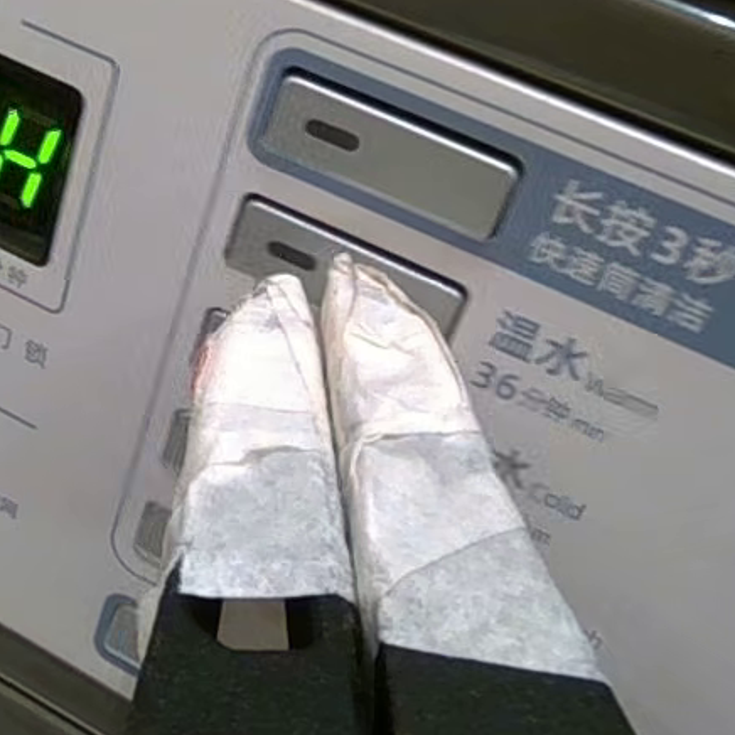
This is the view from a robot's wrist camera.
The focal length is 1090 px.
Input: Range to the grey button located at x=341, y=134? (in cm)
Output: roughly 12.6 cm
